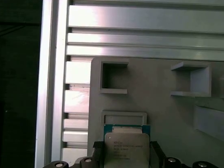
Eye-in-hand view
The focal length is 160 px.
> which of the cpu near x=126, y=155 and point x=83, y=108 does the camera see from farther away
Point x=83, y=108
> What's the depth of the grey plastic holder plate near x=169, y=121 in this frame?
About 21 cm
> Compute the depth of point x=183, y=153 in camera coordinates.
About 21 cm
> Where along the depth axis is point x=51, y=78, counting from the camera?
About 23 cm
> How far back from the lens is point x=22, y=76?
About 106 cm
